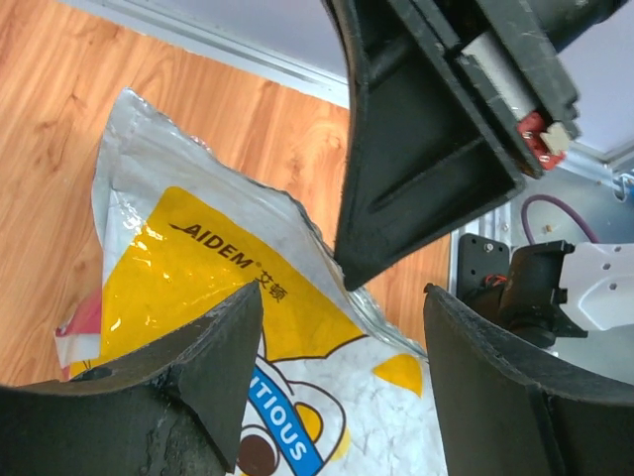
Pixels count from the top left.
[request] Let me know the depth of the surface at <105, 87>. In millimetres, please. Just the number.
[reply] 445
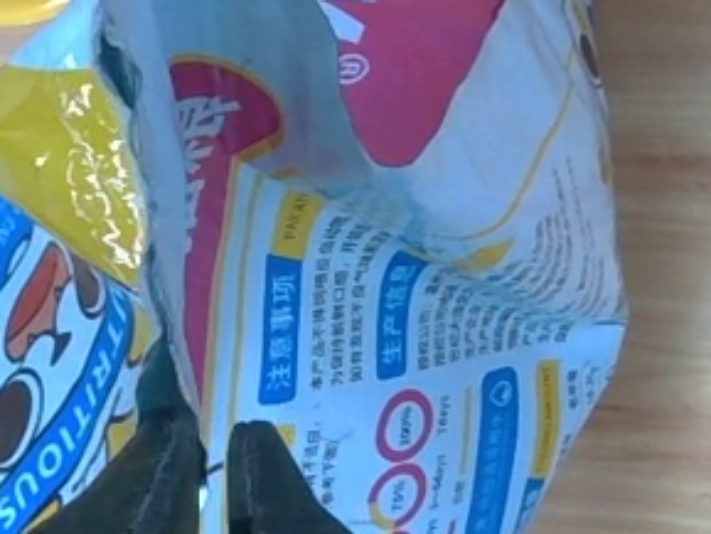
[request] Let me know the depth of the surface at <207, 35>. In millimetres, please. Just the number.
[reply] 159
